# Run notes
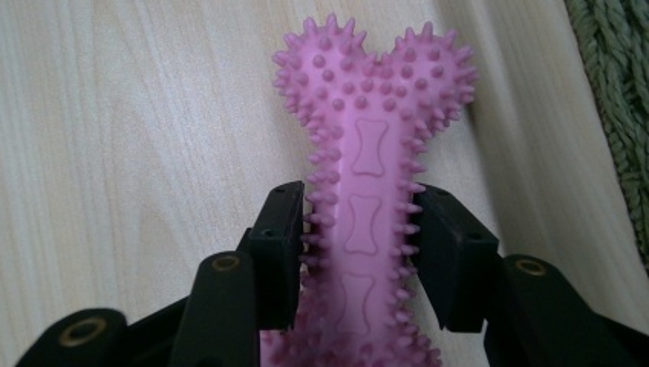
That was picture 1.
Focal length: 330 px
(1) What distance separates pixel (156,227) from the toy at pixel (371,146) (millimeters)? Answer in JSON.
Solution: {"answer_mm": 86}
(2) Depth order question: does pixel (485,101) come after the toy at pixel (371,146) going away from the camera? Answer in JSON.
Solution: {"answer": true}
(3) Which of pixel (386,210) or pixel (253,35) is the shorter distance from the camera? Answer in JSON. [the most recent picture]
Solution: {"answer": "pixel (386,210)"}
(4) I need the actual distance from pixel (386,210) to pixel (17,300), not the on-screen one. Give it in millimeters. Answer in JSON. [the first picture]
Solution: {"answer_mm": 136}
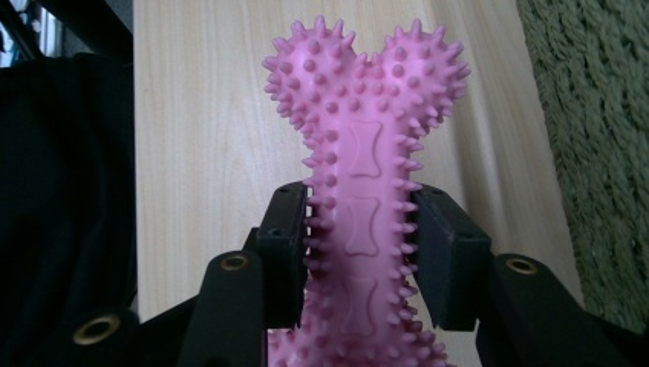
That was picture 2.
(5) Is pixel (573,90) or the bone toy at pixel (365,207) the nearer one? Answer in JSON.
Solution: {"answer": "bone toy at pixel (365,207)"}
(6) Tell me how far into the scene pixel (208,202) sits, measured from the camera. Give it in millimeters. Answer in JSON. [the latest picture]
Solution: {"answer_mm": 194}
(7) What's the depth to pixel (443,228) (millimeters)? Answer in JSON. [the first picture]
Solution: {"answer_mm": 74}
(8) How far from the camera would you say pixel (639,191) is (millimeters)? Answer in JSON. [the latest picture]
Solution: {"answer_mm": 112}
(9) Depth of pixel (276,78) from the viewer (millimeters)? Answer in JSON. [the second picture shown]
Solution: {"answer_mm": 80}
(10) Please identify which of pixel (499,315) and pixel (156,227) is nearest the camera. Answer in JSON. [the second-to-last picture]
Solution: {"answer": "pixel (499,315)"}
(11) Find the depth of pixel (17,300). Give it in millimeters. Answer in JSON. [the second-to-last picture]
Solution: {"answer_mm": 118}
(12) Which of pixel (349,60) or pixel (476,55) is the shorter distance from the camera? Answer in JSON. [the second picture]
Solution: {"answer": "pixel (349,60)"}
